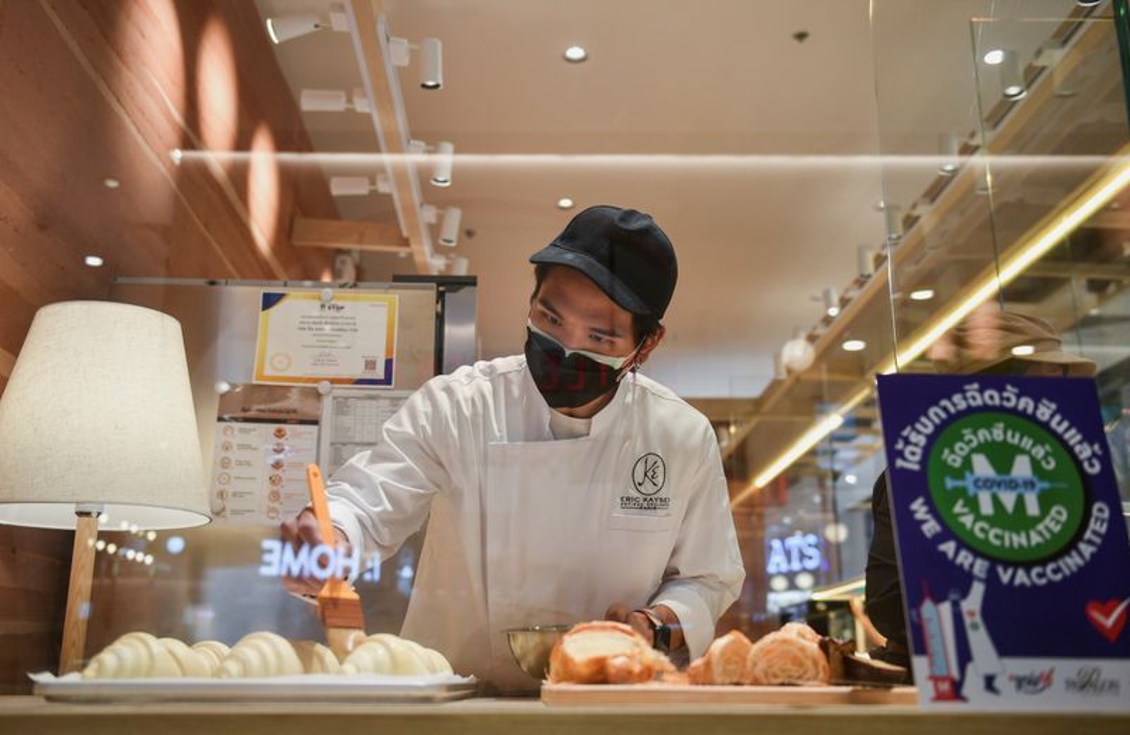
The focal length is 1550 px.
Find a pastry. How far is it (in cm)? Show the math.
Position in the image: (605, 656)
Endpoints: (550, 655), (670, 662)
Size in pixels = √((670 − 550)² + (662 − 655)²) = 120 px
True size ≈ 13.3 cm
Distance from the camera = focal length × true size / size in pixels = 1550 × 13.3 / 120 = 171.8 cm
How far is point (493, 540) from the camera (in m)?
2.434
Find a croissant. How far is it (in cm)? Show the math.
Position in the image: (147, 659)
Endpoints: (91, 659), (208, 659)
Size in pixels = 208 − 91 = 117 px
True size ≈ 12.7 cm
Distance from the camera = focal length × true size / size in pixels = 1550 × 12.7 / 117 = 168.2 cm
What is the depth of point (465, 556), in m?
2.467
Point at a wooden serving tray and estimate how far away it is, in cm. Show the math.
Position in the image: (722, 694)
Endpoints: (541, 694), (917, 697)
Size in pixels = √((917 − 541)² + (697 − 694)²) = 376 px
True size ≈ 39.2 cm
Distance from the camera = focal length × true size / size in pixels = 1550 × 39.2 / 376 = 161.6 cm
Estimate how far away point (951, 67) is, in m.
2.553
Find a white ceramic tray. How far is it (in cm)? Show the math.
Position in the image: (262, 690)
Endpoints: (37, 690), (473, 690)
Size in pixels = 473 − 37 = 436 px
True size ≈ 45.1 cm
Distance from the camera = focal length × true size / size in pixels = 1550 × 45.1 / 436 = 160.3 cm
